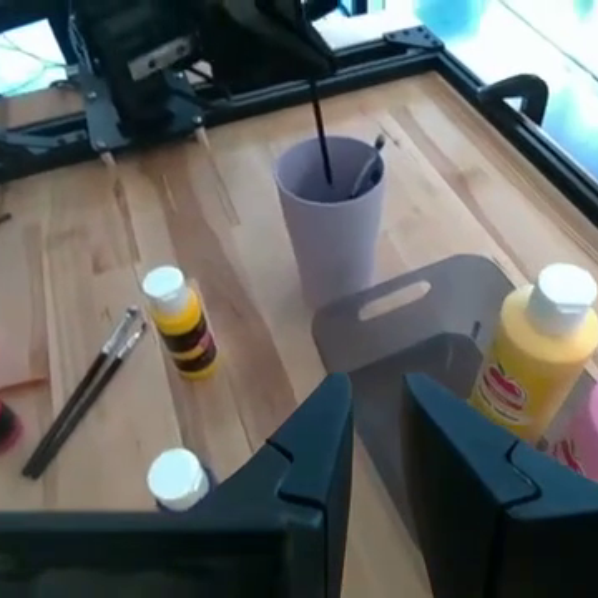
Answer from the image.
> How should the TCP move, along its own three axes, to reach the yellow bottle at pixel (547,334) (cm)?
right 9.1, down 5.0 and forward 13.6
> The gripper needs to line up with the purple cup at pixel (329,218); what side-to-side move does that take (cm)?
left 1.2
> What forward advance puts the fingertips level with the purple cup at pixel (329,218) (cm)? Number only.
25.0
